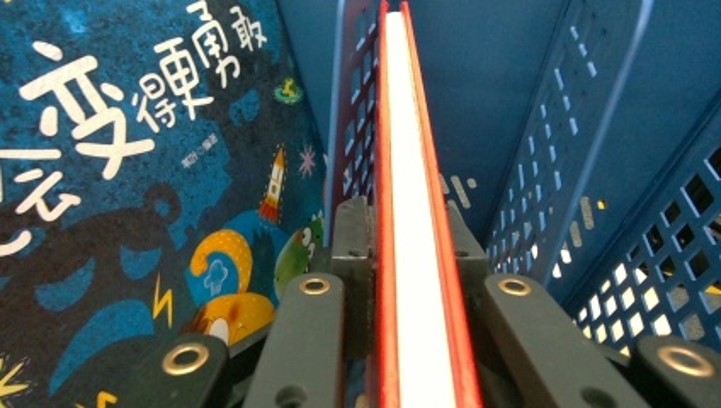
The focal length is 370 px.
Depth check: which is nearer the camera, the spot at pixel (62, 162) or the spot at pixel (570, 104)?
the spot at pixel (62, 162)
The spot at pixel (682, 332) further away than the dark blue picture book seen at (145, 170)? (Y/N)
Y
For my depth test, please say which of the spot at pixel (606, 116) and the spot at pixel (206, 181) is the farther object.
the spot at pixel (206, 181)
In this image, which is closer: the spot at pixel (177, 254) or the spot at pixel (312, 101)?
the spot at pixel (177, 254)
